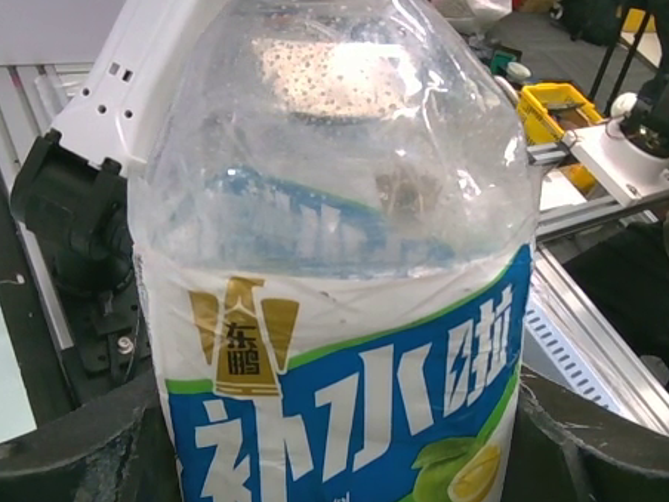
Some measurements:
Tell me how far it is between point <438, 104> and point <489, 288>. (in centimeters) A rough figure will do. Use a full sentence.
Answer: The distance separating point <438, 104> and point <489, 288> is roughly 3 centimeters.
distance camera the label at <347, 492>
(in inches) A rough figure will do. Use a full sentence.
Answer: From where the picture was taken, the label at <347, 492> is about 4 inches away.
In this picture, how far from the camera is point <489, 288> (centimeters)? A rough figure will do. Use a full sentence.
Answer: The depth of point <489, 288> is 9 centimeters.
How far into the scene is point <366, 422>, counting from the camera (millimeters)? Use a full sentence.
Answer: Point <366, 422> sits 89 millimeters from the camera.
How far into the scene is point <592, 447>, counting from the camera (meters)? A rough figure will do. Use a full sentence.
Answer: In camera coordinates, point <592, 447> has a depth of 0.07 meters.
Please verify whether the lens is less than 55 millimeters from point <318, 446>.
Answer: Nope
